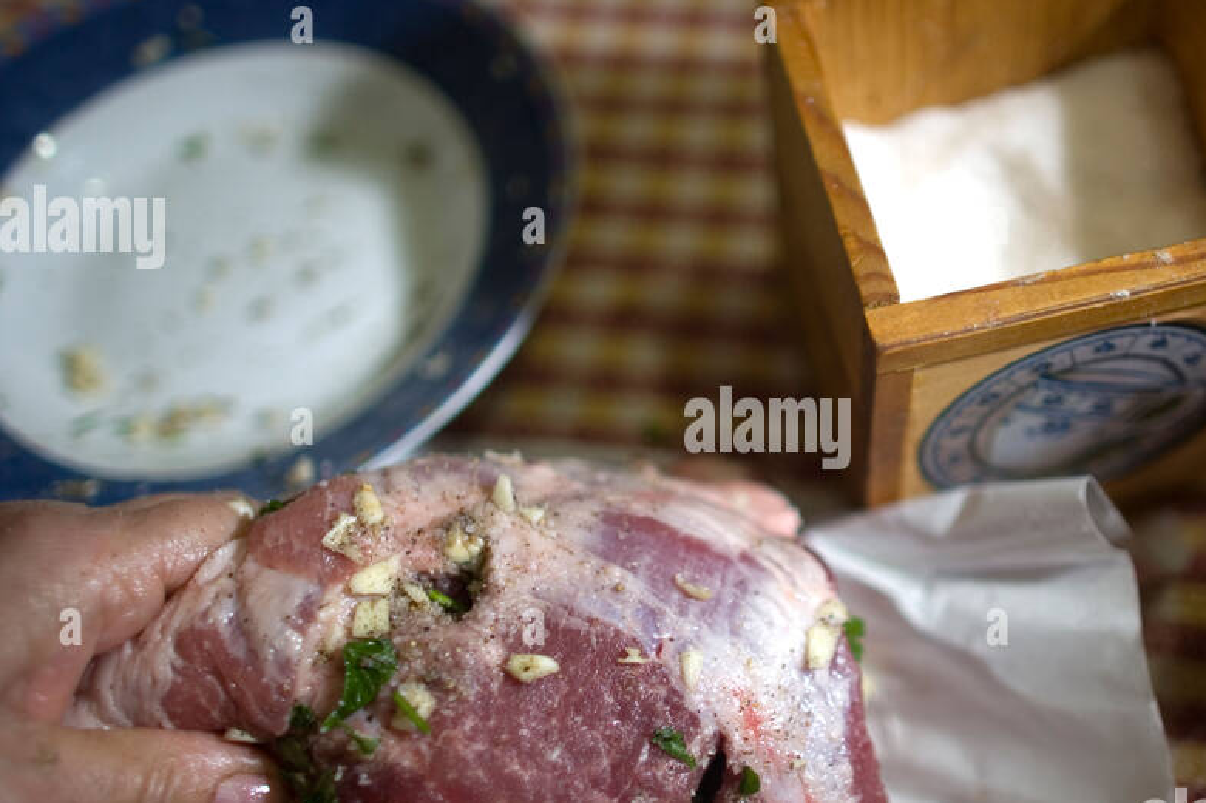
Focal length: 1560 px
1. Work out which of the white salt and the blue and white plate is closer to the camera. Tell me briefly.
Going with the white salt.
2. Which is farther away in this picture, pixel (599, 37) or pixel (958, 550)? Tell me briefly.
Pixel (599, 37), by depth.
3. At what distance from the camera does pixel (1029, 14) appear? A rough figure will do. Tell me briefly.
0.41 m, roughly.
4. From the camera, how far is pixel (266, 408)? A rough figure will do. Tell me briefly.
Close to 0.45 m.
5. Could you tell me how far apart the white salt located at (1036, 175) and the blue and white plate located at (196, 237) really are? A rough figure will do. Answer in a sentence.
The distance is about 0.26 m.
